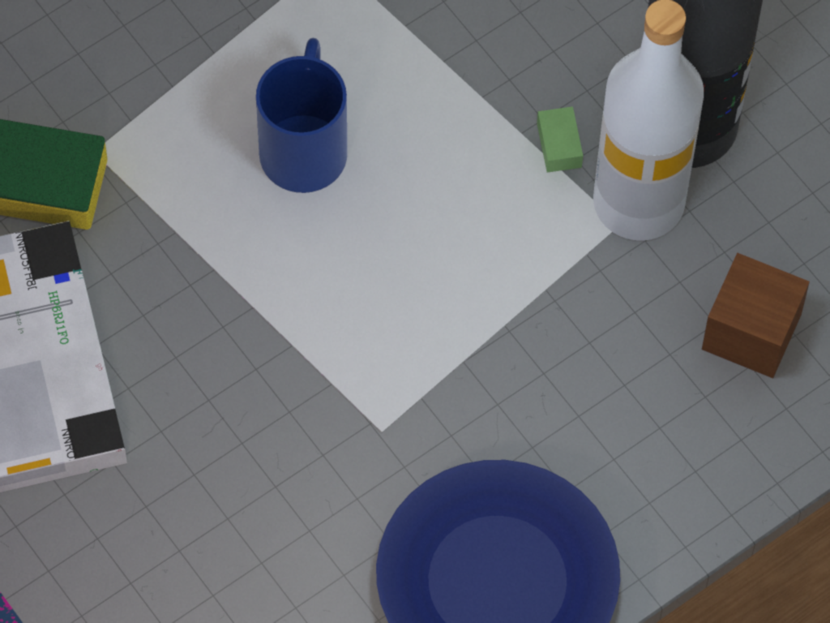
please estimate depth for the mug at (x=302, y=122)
3.08 m, roughly.
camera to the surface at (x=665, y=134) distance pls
2.87 m from the camera.
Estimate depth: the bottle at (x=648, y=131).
Approximately 2.87 m.
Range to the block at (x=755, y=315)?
The block at (x=755, y=315) sits about 2.95 m away.
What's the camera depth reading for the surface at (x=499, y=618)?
Roughly 2.90 m.
